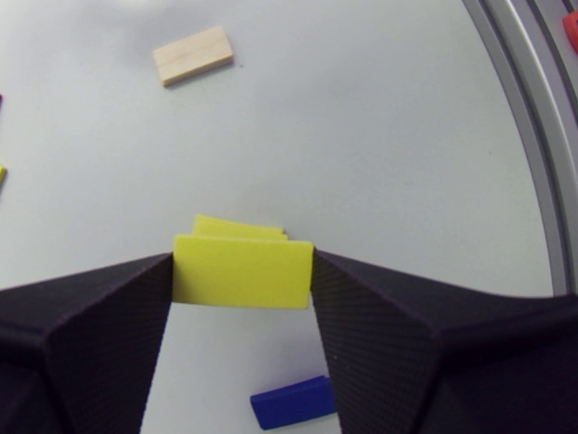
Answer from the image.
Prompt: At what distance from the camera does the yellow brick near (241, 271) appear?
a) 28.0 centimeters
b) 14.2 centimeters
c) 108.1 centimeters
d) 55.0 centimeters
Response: b

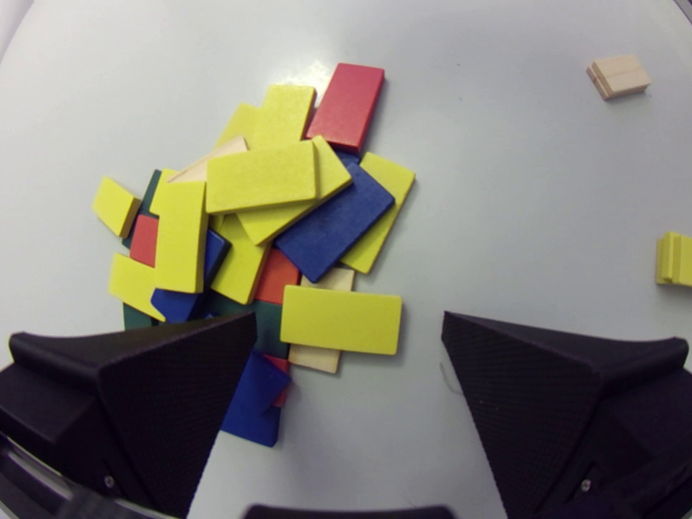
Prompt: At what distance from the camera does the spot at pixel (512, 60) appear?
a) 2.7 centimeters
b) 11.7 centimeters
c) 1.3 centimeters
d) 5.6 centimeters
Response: b

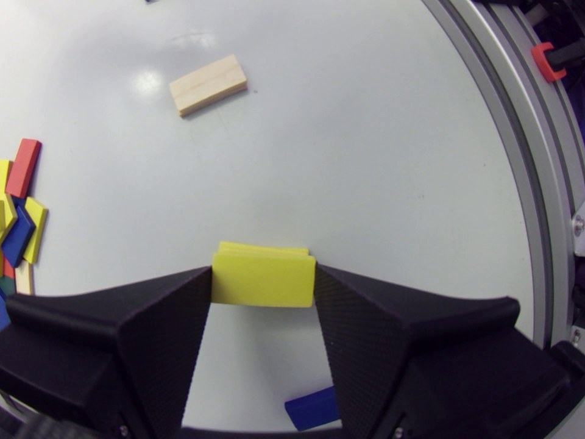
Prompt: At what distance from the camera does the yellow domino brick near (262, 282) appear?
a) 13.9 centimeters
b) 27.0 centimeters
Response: a

